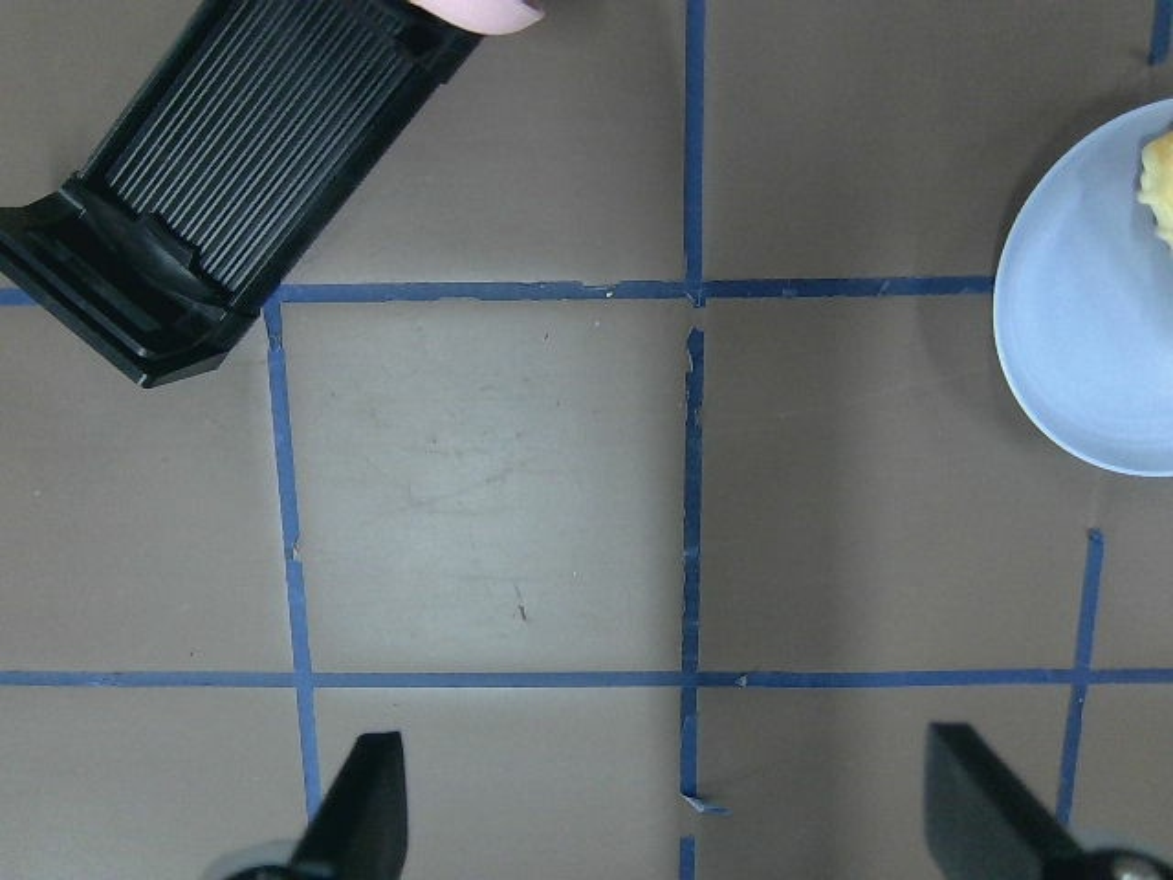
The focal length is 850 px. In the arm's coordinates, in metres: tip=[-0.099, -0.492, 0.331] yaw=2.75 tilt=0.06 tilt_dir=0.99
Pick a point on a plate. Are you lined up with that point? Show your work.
Plate: pixel (1085, 270)
Spot straight below the gripper: (622, 441)
Error right in the image ~ 0.257 m
Error up in the image ~ 0.091 m
Image right, in the arm's axes = (cos(yaw), sin(yaw)) = (cos(2.75), sin(2.75)) = (-0.924, 0.382)
Image up, in the arm's axes = (-sin(yaw), cos(yaw)) = (-0.382, -0.924)
Move = error right * image right + error up * image up = 0.257 * (-0.924, 0.382) + 0.091 * (-0.382, -0.924) = (-0.272, 0.014) m
Goal = tip + move = (-0.099, -0.492) + (-0.272, 0.014) = (-0.371, -0.478) m
Length of the move = sqrt((-0.272)**2 + 0.014**2) = 0.272 m
Lined up (within 0.02 m)? 0.272 >= 0.02, so no
